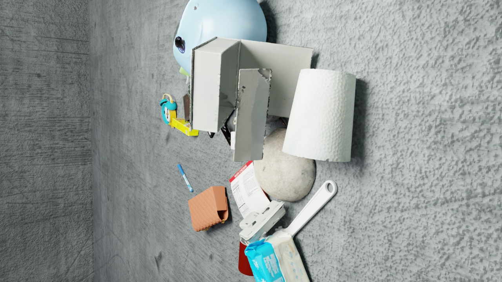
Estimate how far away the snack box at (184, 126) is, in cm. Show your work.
Edge pixels: (171, 119), (198, 134)
Physical span ≈ 11.2 cm
Span in pixels = √((198 - 171)² + (134 - 119)²) = 31 px
Focal length ≈ 360 px
Depth = focal length × physical span / span in pixels = 360 × 11.2 / 31 = 130.1 cm
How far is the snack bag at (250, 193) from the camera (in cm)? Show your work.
Edge pixels: (241, 167), (261, 212)
Physical span ≈ 13.4 cm
Span in pixels = √((261 - 241)² + (212 - 167)²) = 49 px
Depth = focal length × physical span / span in pixels = 360 × 13.4 / 49 = 98.4 cm
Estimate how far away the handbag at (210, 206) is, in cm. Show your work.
Edge pixels: (205, 189), (212, 225)
Physical span ≈ 11.9 cm
Span in pixels = √((212 - 205)² + (225 - 189)²) = 37 px
Depth = focal length × physical span / span in pixels = 360 × 11.9 / 37 = 115.8 cm
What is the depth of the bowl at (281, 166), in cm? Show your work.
Edge pixels: (264, 139), (310, 190)
Physical span ≈ 16.2 cm
Span in pixels = √((310 - 264)² + (190 - 139)²) = 69 px
Depth = focal length × physical span / span in pixels = 360 × 16.2 / 69 = 84.5 cm
